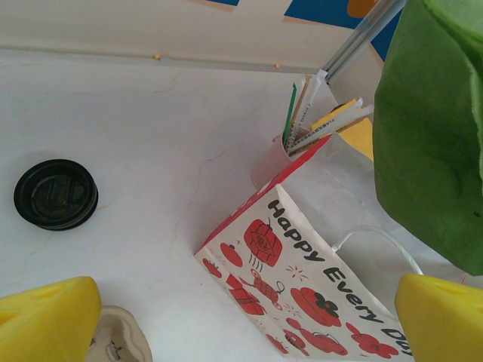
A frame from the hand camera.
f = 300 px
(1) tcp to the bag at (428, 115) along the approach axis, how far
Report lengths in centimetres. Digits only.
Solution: 9.3
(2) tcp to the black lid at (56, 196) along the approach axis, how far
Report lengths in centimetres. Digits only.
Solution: 26.4
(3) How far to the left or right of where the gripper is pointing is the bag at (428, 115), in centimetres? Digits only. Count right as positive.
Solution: 10.0
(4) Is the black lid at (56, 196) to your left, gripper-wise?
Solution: Yes
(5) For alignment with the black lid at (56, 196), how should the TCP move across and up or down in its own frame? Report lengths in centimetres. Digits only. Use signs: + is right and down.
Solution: -24.5, 11.2
